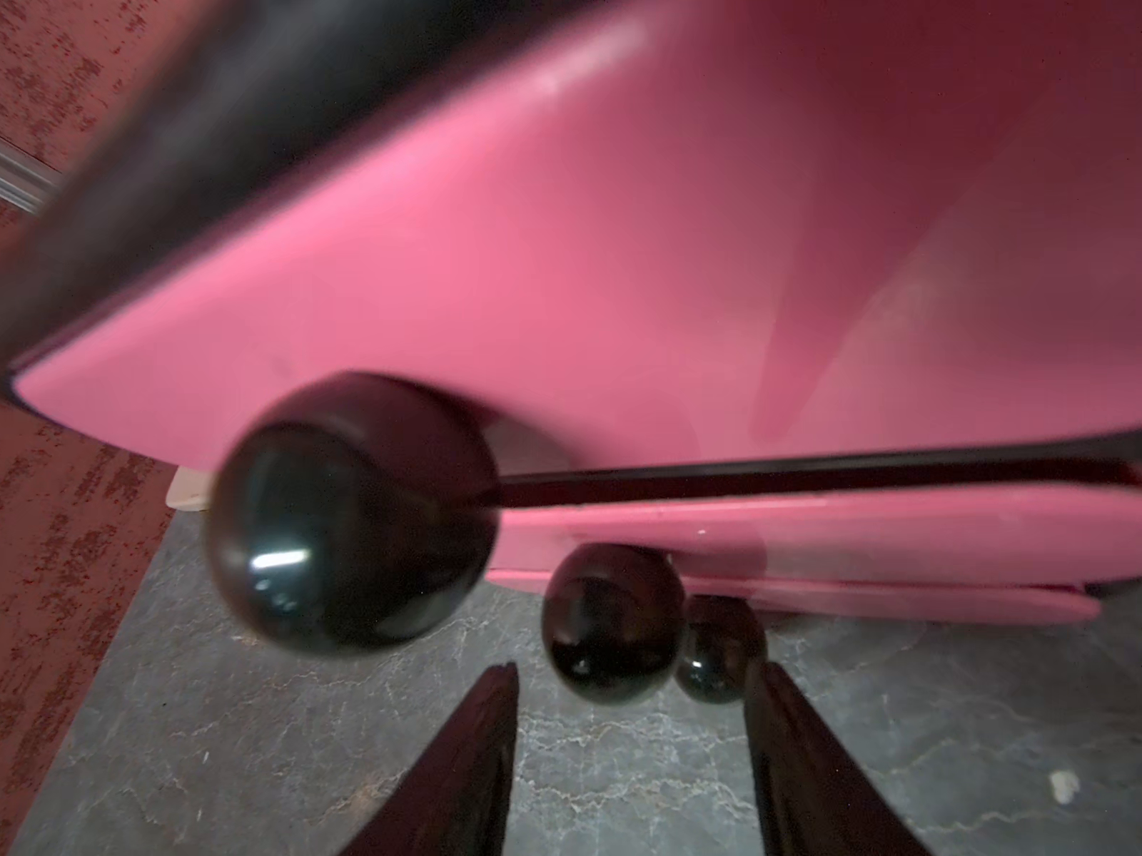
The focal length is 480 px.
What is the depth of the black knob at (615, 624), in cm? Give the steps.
Actual span ≈ 2.8 cm
Edges: (542, 616), (681, 633)
Span in the image = √((681 - 542)² + (633 - 616)²) = 140 px
Depth = focal length · actual span / span in the image = 480 · 2.8 / 140 = 9.6 cm
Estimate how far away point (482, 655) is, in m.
0.23
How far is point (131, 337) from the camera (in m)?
0.06
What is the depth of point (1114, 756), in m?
0.12
